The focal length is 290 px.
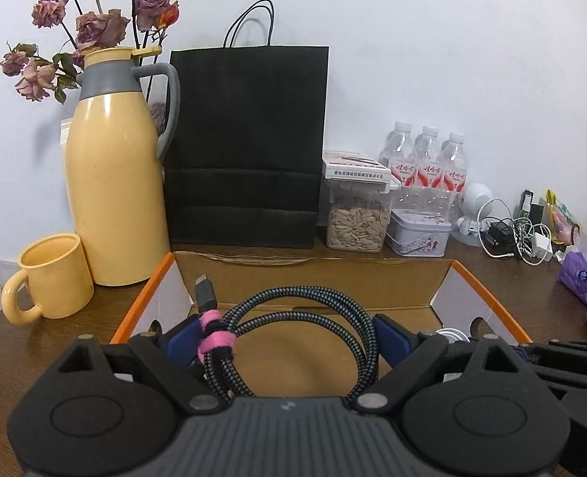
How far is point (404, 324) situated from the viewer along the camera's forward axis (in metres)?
0.303

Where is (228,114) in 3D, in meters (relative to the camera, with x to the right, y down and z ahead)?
(-0.097, -0.189, 0.401)

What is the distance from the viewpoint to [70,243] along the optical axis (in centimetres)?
29.3

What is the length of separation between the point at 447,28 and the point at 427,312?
563mm

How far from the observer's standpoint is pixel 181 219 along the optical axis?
17.92 inches

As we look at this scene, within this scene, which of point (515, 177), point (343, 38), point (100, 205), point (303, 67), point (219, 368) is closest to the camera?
point (219, 368)

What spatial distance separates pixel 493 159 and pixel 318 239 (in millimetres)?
463

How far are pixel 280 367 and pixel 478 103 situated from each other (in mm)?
634

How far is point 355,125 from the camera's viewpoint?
0.511 metres

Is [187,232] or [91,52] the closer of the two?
[91,52]

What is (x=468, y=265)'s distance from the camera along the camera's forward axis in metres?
0.453

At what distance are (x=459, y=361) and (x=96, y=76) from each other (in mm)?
415

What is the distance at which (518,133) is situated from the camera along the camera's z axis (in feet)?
1.654

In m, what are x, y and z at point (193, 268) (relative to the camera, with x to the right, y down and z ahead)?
(-0.106, 0.031, 0.291)

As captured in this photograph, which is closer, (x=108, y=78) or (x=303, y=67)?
(x=108, y=78)

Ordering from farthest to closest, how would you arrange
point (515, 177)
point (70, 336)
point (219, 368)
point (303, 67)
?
point (515, 177), point (303, 67), point (70, 336), point (219, 368)

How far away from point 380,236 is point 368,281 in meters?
0.170

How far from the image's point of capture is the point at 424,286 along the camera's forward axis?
0.318 m

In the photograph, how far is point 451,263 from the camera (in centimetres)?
30.6

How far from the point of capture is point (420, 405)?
5.4cm

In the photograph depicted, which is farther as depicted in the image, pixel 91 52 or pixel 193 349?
pixel 91 52

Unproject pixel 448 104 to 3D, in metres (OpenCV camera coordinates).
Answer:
(0.322, -0.280, 0.488)

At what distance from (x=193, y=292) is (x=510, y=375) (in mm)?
299
